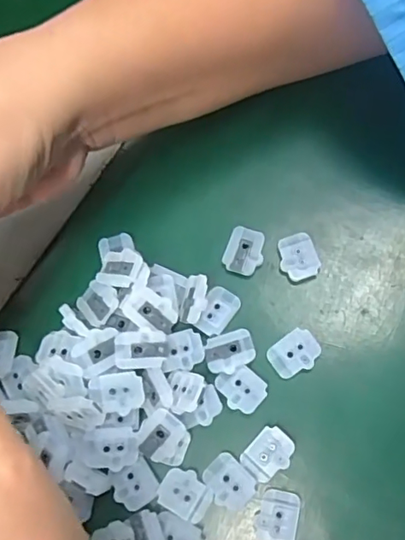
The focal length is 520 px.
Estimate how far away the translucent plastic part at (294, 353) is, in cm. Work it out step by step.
Opposite edges: (273, 369), (316, 340)
True size ≈ 2.3 cm
Size in the image = sqrt((316 - 273)^2 + (369 - 340)^2) = 52 px
Distance from the camera = focal length * true size / size in the image = 520 * 2.3 / 52 = 23.0 cm
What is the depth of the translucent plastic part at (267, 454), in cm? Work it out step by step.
Opposite edges: (287, 435), (252, 475)
True size ≈ 2.2 cm
Size in the image = sqrt((287 - 252)^2 + (475 - 435)^2) = 53 px
Distance from the camera = focal length * true size / size in the image = 520 * 2.2 / 53 = 21.6 cm
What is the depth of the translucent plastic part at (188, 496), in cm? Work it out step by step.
Opposite edges: (162, 480), (208, 508)
True size ≈ 2.2 cm
Size in the image = sqrt((208 - 162)^2 + (508 - 480)^2) = 54 px
Distance from the camera = focal length * true size / size in the image = 520 * 2.2 / 54 = 21.2 cm
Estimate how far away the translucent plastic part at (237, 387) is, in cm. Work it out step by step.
Opposite edges: (219, 373), (257, 408)
True size ≈ 2.2 cm
Size in the image = sqrt((257 - 219)^2 + (408 - 373)^2) = 52 px
Distance from the camera = focal length * true size / size in the image = 520 * 2.2 / 52 = 22.0 cm
